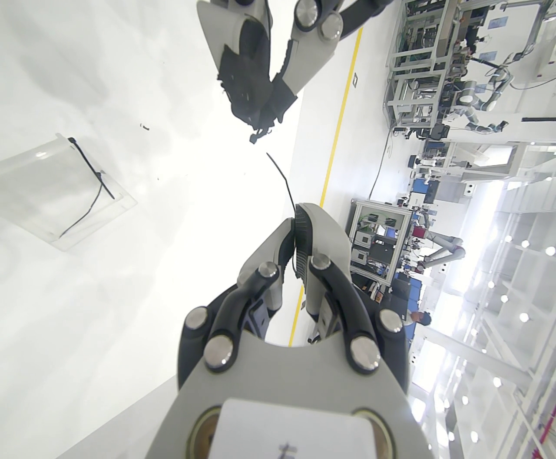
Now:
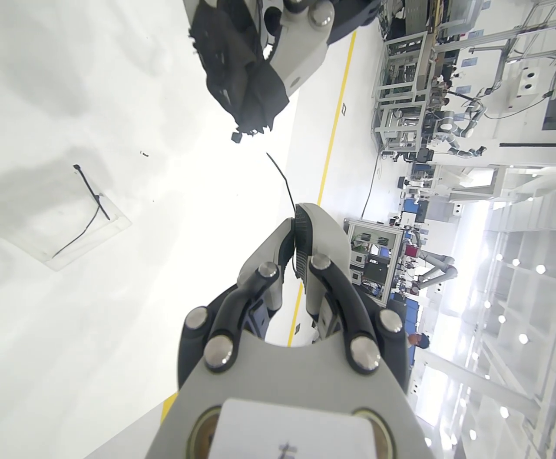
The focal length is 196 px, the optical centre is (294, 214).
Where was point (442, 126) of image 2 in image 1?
[461, 98]
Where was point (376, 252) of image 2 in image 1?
[382, 233]
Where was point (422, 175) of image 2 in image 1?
[434, 154]
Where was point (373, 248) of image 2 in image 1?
[380, 229]
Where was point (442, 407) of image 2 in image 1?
[438, 376]
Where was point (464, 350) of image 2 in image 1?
[464, 326]
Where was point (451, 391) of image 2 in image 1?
[447, 363]
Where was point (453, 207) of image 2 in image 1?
[464, 187]
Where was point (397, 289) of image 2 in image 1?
[401, 269]
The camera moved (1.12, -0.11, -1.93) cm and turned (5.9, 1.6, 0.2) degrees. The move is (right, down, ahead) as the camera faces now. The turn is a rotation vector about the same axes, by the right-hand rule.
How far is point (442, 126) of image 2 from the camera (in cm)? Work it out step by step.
Match in image 1: (461, 98)
Lens distortion: small
With the camera's turn undone = (461, 98) rotated by (-5.9, -1.6, -0.2) degrees = (443, 125)
Parallax in x = 443 - 442 = 1 px, too small to triangulate
Estimated depth ≈ 322.7 cm
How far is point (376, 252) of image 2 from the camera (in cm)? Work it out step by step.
Match in image 1: (382, 233)
Lens distortion: small
With the camera's turn undone = (382, 233) rotated by (-5.9, -1.6, -0.2) degrees = (377, 253)
Parallax in x = 377 - 376 = 1 px, too small to triangulate
Estimated depth ≈ 325.7 cm
